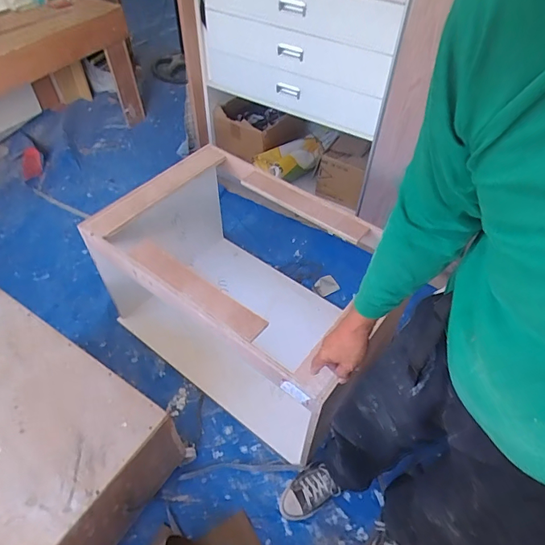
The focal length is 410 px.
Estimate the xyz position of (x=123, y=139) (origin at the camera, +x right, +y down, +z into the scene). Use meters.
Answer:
(-0.862, -0.770, 2.345)

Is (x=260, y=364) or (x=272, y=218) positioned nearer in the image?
(x=260, y=364)

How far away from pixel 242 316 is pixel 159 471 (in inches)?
18.79

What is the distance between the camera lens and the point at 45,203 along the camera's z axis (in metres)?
1.956

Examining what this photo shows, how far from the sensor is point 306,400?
0.920 m

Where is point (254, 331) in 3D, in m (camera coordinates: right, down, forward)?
(-0.045, 0.145, 0.999)

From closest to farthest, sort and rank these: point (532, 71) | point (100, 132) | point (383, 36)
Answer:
point (532, 71)
point (383, 36)
point (100, 132)

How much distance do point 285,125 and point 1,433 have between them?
1.559 m

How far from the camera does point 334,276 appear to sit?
5.694ft

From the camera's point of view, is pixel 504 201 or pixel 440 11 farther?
pixel 440 11

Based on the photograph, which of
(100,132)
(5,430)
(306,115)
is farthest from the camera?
(100,132)

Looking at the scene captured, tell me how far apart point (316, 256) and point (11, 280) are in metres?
1.264

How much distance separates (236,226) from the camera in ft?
6.173

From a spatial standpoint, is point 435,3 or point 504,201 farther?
point 435,3

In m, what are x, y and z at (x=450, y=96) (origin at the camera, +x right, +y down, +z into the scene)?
(0.117, -0.116, 0.268)

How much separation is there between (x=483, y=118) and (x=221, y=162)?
49.52 inches

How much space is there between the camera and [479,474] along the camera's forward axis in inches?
22.91

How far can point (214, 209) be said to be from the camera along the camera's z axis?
1626mm

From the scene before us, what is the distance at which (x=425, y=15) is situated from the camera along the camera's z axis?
1115 mm

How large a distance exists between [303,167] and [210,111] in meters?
0.492

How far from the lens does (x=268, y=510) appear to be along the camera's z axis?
1.177 meters

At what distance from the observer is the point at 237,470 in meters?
1.240

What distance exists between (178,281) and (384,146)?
91.0 centimetres
